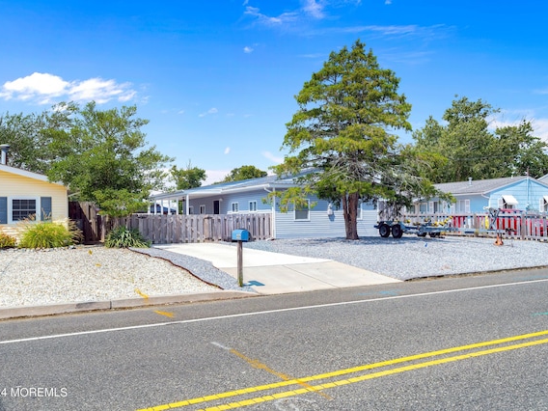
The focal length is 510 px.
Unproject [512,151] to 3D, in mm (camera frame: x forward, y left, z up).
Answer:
(55940, -26199, 5875)

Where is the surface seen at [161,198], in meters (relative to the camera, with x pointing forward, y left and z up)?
(35.07, 7.66, 0.49)

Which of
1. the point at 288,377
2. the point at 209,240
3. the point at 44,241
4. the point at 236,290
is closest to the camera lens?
the point at 288,377

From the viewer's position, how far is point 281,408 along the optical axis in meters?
4.33

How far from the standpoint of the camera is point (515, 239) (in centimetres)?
2346

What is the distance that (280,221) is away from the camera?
24529 mm

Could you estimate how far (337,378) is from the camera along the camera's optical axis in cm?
509

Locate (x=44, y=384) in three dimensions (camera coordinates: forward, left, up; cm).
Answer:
(504, 224, -175)

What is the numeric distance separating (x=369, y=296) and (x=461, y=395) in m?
5.79

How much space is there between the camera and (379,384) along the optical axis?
4.88 meters

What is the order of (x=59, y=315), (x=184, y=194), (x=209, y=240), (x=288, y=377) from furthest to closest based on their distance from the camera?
(x=184, y=194) → (x=209, y=240) → (x=59, y=315) → (x=288, y=377)

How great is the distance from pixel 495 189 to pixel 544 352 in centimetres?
3146

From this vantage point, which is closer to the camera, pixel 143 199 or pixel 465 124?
pixel 143 199

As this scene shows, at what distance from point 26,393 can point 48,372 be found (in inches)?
24.3

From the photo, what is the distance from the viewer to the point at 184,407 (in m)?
4.38

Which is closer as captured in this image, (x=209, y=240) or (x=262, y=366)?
(x=262, y=366)

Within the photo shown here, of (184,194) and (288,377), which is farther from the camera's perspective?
(184,194)

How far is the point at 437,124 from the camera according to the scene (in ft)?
202

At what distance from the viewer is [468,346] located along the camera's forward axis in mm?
6153

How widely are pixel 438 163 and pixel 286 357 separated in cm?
1674

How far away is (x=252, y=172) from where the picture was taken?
70.0 metres

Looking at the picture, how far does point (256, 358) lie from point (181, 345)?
1159 mm

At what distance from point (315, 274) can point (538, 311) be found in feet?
20.1
